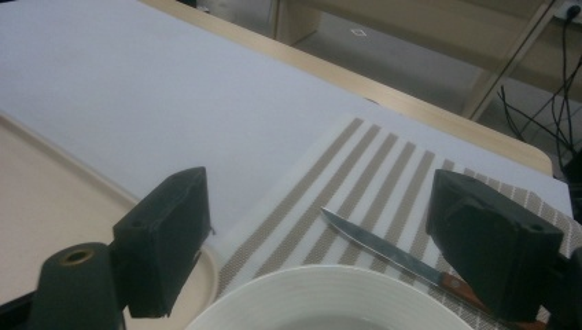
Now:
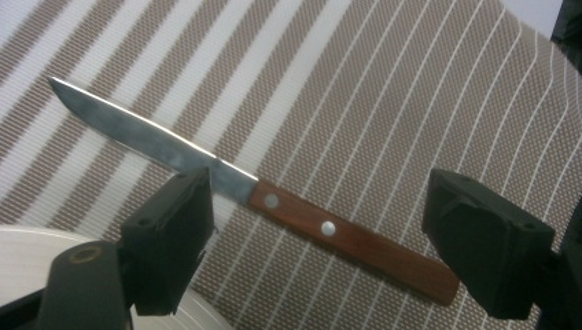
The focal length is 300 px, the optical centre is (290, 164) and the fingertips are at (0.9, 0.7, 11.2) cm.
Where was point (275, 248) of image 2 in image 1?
[459, 312]
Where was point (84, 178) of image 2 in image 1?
[340, 261]
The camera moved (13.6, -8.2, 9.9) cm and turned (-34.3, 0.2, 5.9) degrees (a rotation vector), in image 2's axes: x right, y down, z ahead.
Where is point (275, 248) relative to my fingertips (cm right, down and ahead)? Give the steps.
Match in image 1: (459, 312)
Lens distortion: small
With the camera's turn undone = (459, 312) rotated by (34.3, -0.2, -5.9) degrees = (448, 105)
Disparity in x = 448 - 275 = 173 px
Pixels from centre = 448 - 290 = 158 px
Depth = (focal length * move right - pixels from centre * move ahead) / disparity = (300 * 13.6 - 158 * 9.9) / 173 = (4080 - 1564.2) / 173 = 2515.8 / 173 = 14.5 cm
Right of the camera = (x - centre x) * depth / focal length = (275 - 290) * 14.5 / 300 = -0.7 cm
Down from the camera = (y - centre y) * depth / focal length = (248 - 164) * 14.5 / 300 = 4.1 cm
Offset = (right, down, depth) - fingertips = (-0.7, 4.1, 14.5) - (0.9, 0.7, 11.2) = (-1.6, 3.4, 3.3) cm
Would closing now pinch that exact spot? no
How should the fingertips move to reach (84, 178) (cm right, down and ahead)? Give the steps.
Match in image 1: (340, 261)
Lens distortion: small
With the camera's turn undone = (340, 261) rotated by (34.3, -0.2, -5.9) degrees = (339, 70)
Disparity in x = 339 - 84 = 255 px
Pixels from centre = 339 - 290 = 49 px
Depth = (focal length * move right - pixels from centre * move ahead) / disparity = (300 * 13.6 - 49 * 9.9) / 255 = (4080 - 485.1) / 255 = 3594.9 / 255 = 14.1 cm
Right of the camera = (x - centre x) * depth / focal length = (84 - 290) * 14.1 / 300 = -9.7 cm
Down from the camera = (y - centre y) * depth / focal length = (178 - 164) * 14.1 / 300 = 0.7 cm
Offset = (right, down, depth) - fingertips = (-9.7, 0.7, 14.1) - (0.9, 0.7, 11.2) = (-10.6, 0.0, 2.9) cm
Would closing now pinch that exact spot? no
